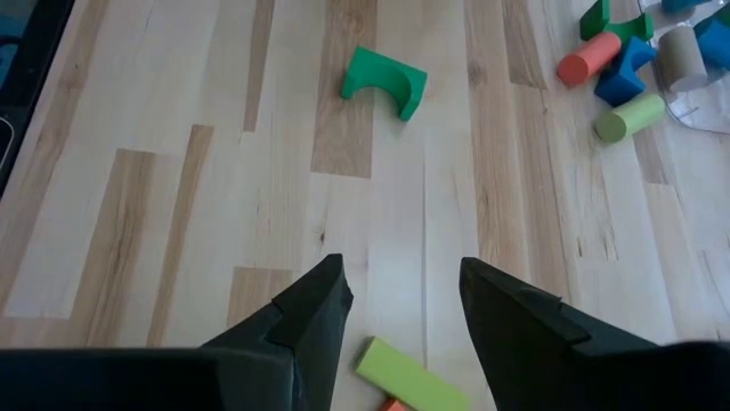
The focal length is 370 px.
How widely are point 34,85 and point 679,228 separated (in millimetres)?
530

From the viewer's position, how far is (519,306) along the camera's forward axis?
72 millimetres

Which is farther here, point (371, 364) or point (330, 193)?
point (330, 193)

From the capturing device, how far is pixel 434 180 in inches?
11.63

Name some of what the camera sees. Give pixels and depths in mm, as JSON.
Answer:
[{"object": "lime bar", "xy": [408, 378], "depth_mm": 232}]

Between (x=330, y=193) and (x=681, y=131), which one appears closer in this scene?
(x=330, y=193)

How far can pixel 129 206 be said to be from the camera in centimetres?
23.8

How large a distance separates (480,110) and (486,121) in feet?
0.039

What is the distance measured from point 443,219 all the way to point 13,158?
0.289 metres

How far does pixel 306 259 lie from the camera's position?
0.254 m

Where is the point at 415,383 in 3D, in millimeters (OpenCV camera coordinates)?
(28, 110, 231)

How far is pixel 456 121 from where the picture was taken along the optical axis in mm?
319

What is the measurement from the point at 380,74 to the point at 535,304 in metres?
0.255

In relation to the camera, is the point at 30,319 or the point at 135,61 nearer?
the point at 30,319

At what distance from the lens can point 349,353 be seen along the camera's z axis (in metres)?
0.241

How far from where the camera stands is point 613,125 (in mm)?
336

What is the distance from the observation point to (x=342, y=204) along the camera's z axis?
27.2cm

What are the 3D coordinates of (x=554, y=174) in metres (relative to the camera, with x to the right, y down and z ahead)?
(0.162, -0.030, 0.325)
